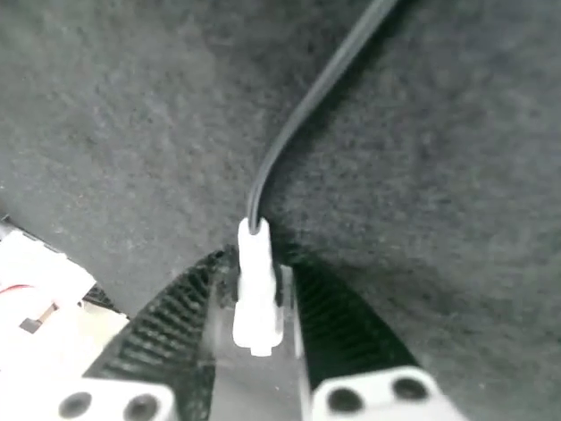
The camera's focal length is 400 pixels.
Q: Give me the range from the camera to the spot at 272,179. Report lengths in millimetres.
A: 101 millimetres
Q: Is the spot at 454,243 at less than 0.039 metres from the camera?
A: No
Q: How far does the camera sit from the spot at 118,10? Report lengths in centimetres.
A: 8.4 centimetres
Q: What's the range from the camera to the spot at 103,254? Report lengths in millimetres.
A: 182 millimetres
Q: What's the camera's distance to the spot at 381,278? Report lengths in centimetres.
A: 11.1 centimetres
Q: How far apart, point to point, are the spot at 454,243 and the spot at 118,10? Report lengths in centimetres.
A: 8.8 centimetres
